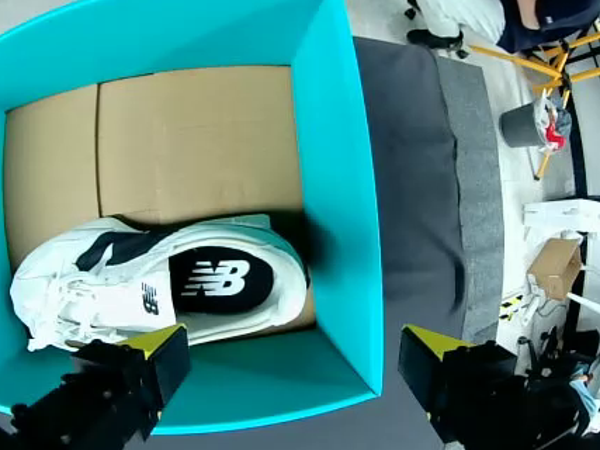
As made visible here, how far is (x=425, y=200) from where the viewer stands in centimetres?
33.9

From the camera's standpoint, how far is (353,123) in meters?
0.169

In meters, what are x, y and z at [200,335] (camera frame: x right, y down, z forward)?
(-0.072, 0.080, 0.195)

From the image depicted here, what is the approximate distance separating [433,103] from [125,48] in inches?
14.08

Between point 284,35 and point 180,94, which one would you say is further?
point 180,94

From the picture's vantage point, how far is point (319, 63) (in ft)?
0.677

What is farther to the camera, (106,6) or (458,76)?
(458,76)

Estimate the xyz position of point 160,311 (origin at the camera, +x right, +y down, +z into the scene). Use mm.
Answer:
(-93, 58, 176)

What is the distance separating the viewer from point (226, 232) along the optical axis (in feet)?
0.640

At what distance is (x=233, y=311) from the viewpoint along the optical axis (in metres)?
0.234

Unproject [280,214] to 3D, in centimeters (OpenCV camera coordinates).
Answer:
(-1.9, -1.0, 29.1)

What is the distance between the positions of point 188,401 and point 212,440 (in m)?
0.185

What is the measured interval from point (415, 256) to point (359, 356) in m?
0.179

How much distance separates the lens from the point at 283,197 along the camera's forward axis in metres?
0.291

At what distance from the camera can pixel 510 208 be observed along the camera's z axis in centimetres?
136.8

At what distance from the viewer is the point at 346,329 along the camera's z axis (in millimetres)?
222

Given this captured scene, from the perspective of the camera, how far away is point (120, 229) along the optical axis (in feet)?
0.751

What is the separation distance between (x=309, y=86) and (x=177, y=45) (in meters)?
0.125

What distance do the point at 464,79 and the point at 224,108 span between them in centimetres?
34.8

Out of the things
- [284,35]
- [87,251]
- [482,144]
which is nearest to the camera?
[87,251]

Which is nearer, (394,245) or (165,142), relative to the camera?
(165,142)

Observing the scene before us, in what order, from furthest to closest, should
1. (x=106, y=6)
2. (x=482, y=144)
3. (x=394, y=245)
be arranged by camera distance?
(x=482, y=144), (x=394, y=245), (x=106, y=6)

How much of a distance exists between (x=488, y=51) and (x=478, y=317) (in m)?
1.537
